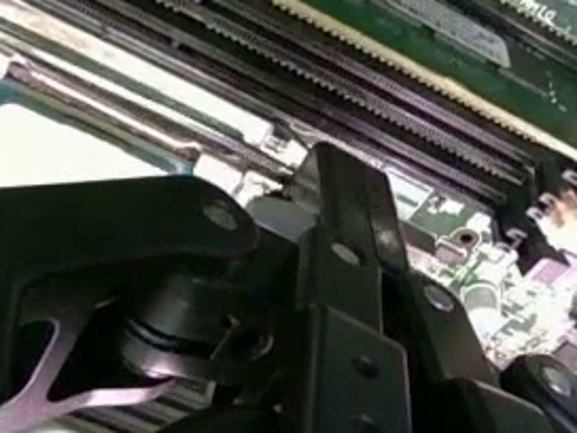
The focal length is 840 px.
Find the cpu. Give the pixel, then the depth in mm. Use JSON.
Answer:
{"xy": [56, 149], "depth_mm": 168}

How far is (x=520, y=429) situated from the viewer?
9.6 cm

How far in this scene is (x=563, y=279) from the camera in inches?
7.35

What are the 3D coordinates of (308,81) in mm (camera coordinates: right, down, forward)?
(4, -25, 160)

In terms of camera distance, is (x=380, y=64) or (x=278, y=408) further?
(x=380, y=64)

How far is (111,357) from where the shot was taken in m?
0.110

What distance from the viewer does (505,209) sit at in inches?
6.57

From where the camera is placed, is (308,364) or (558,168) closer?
(308,364)

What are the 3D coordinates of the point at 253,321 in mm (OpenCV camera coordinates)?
(-5, 14, 112)

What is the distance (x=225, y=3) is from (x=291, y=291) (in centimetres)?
5.9

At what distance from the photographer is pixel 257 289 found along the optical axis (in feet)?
0.376

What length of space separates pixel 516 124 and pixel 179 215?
0.167 ft

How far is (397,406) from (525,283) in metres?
0.108

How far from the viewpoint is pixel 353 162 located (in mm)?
153

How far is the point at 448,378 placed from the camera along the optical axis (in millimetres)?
107

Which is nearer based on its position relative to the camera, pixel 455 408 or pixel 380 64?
pixel 455 408

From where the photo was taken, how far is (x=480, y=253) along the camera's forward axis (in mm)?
185

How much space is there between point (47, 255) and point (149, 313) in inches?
0.81
